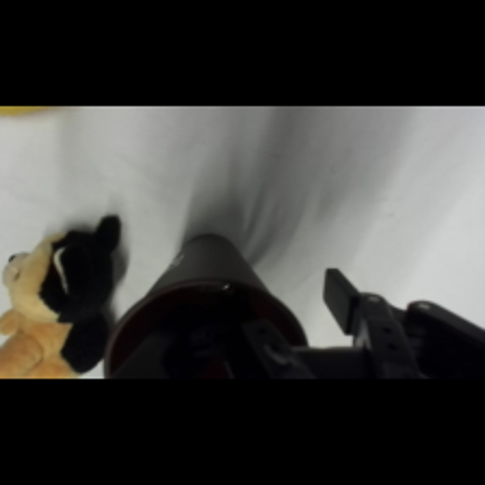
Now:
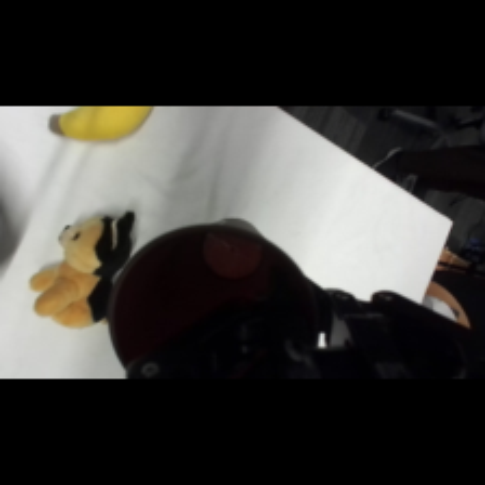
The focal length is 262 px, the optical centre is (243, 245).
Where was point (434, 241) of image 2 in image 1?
out of view
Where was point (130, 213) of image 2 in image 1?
[112, 218]
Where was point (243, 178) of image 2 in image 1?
[288, 134]
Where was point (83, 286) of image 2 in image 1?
[47, 342]
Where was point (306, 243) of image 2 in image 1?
[404, 233]
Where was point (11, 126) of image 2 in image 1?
out of view
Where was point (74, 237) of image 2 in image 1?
[16, 276]
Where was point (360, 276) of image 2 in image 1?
out of view
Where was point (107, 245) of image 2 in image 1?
[57, 290]
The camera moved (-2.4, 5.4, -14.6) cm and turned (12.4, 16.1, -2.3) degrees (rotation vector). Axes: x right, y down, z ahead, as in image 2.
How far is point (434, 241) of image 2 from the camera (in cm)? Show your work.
In image 1: out of view, so can't triangulate
Depth ≈ 53.4 cm
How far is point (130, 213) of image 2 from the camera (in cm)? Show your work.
In image 1: (112, 218)
Lens distortion: small
Without the rotation = (112, 218) rotated by (-12.4, -16.1, 2.3) degrees = (2, 268)
Disparity in x = 2 - 130 = -128 px
Pixels from centre = 2 - 243 = -241 px
Depth = (focal length * move right - pixels from centre * move ahead) / disparity = (262 * (-2.4) - (-241) * (-14.6)) / (-128) = (-628.8 - 3518.6) / (-128) = -4147.4 / (-128) = 32.4 cm
